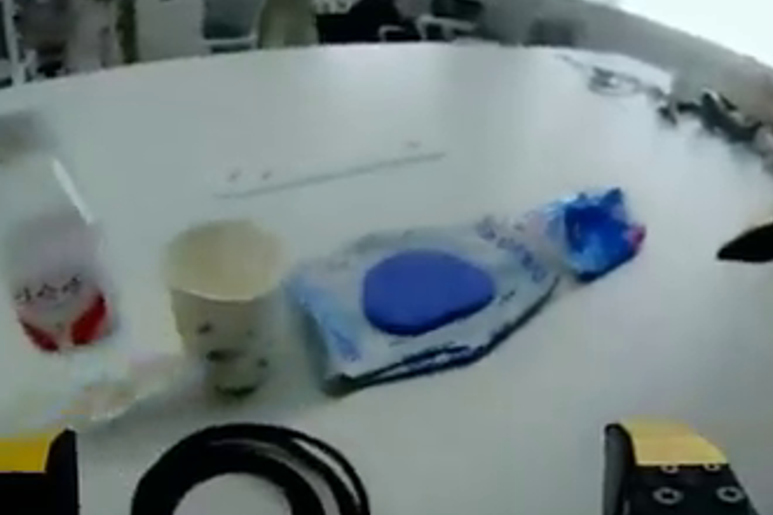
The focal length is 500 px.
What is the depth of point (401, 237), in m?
0.404
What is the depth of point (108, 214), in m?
0.435
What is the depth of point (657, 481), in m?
0.073
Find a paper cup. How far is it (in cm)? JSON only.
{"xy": [226, 261], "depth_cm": 27.6}
